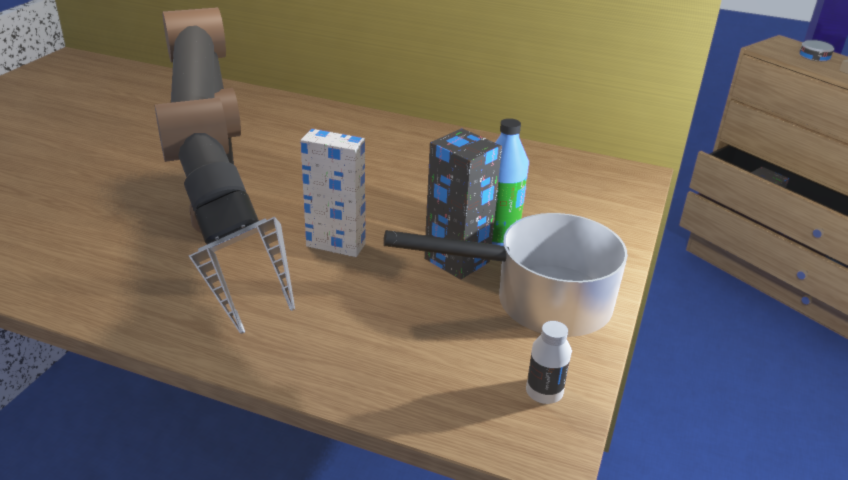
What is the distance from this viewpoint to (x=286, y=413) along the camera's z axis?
3.120 feet

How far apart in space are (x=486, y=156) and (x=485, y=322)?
9.05 inches

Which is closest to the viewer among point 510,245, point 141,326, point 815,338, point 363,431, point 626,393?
point 363,431

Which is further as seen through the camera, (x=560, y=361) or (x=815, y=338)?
(x=815, y=338)

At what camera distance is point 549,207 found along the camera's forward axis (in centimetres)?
135.6

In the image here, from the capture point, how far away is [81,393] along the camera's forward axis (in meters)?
2.024

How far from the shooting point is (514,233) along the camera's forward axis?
1138mm

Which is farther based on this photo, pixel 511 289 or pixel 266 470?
pixel 266 470

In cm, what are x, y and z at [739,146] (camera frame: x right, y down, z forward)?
(96.3, -28.5, 239.9)

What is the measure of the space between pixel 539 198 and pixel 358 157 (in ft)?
1.290

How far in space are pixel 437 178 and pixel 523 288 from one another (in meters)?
0.201

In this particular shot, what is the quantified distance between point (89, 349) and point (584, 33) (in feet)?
3.200

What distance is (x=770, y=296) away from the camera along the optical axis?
2.486 meters

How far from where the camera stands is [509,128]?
1142mm

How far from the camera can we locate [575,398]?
3.203 ft

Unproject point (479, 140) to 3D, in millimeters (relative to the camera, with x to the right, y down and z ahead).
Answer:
(78, -141, 1111)

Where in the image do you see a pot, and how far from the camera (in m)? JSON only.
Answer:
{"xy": [549, 256], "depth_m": 1.196}

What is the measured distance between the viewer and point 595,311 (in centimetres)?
105.9
